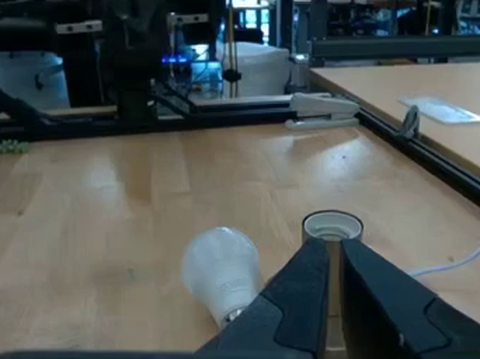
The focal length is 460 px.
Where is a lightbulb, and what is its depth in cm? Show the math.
Position in the image: (221, 272)
Endpoints: (195, 295), (253, 245)
Apparent size = √((253 - 195)² + (295 - 245)²) = 77 px
Physical size ≈ 5.5 cm
Distance from the camera = focal length × physical size / apparent size = 460 × 5.5 / 77 = 32.9 cm
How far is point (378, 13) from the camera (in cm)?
287.6
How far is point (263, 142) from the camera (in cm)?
68.8
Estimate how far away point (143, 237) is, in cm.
43.3
